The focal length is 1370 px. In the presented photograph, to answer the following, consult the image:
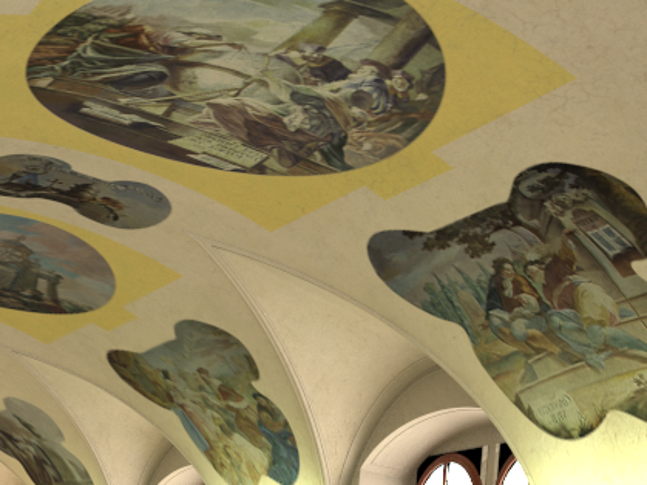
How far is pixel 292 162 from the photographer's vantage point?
14878 mm

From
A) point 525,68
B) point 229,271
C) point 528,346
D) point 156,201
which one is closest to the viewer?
point 525,68

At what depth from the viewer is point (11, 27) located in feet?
39.6

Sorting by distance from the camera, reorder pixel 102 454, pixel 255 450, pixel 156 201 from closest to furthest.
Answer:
pixel 156 201 < pixel 255 450 < pixel 102 454

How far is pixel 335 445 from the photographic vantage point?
19905 millimetres

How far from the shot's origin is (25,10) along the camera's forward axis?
1176 centimetres

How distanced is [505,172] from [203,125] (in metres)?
3.19

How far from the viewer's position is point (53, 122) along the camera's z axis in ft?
48.0

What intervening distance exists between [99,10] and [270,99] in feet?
7.57

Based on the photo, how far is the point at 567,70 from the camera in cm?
1206

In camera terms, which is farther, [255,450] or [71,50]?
[255,450]

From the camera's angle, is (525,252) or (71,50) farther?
(525,252)

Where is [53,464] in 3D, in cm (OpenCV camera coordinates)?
(-558, 456, 2770)

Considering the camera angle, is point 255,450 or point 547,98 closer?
point 547,98

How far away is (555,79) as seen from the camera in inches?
481

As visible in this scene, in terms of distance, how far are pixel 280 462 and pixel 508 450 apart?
12.6ft

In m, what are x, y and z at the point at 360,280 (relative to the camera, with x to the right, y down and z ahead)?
(0.44, 0.46, 16.55)

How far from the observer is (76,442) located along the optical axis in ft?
85.7

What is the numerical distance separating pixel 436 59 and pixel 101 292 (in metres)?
8.97

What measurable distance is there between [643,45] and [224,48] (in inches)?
147

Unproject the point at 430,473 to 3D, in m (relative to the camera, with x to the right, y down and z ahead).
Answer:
(1.56, 3.38, 19.98)

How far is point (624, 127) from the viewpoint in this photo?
40.7 ft

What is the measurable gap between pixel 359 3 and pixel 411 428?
898 centimetres
